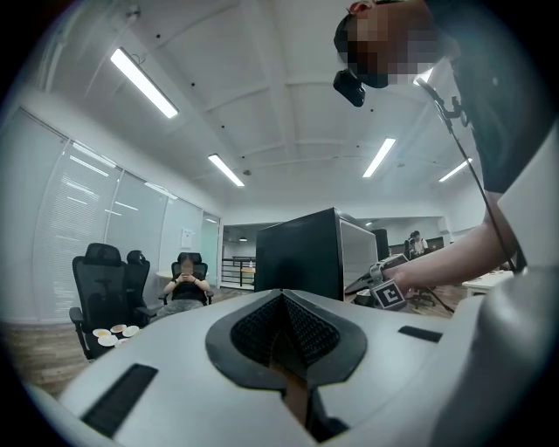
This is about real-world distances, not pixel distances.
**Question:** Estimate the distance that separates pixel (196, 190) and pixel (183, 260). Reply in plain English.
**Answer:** 8.1 feet or so.

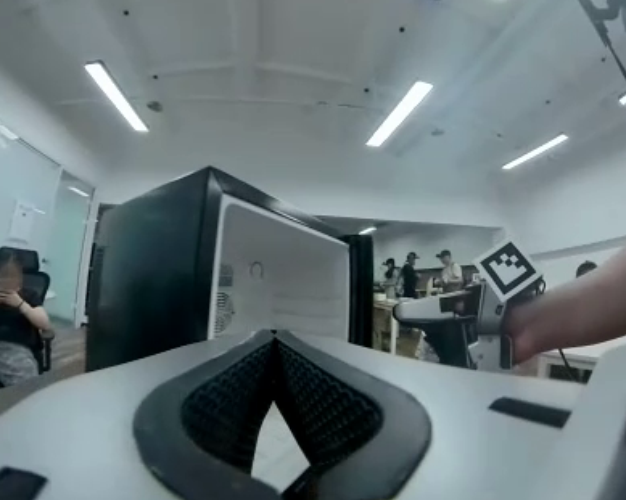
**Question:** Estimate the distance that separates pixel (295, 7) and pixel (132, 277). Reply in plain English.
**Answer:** 9.8 feet or so.

